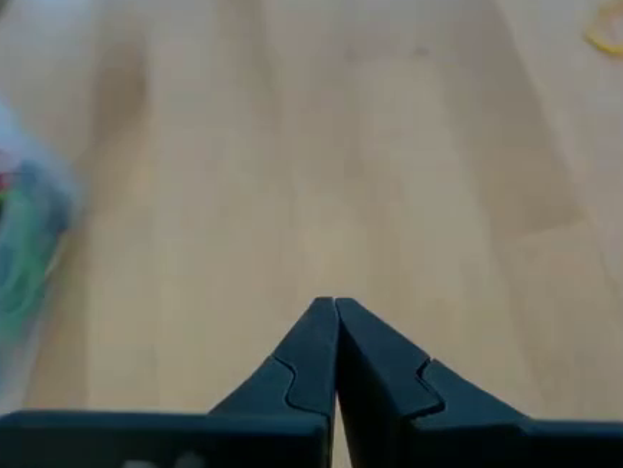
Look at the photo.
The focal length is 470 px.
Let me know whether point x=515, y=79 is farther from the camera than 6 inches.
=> Yes.
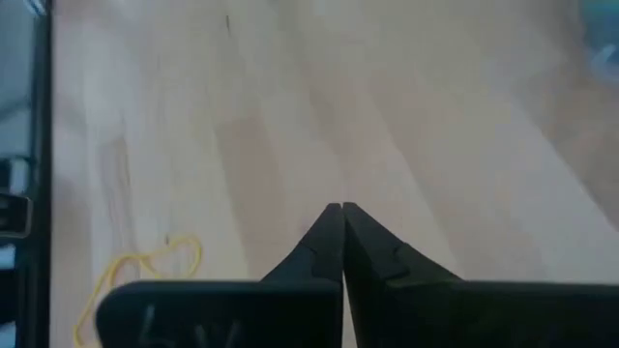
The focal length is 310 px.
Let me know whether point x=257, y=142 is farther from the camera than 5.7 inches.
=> Yes.
